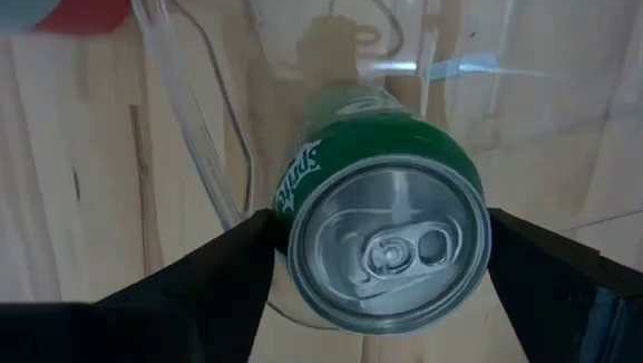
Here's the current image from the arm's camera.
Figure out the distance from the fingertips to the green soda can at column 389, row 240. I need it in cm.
Distance is 1.2 cm.
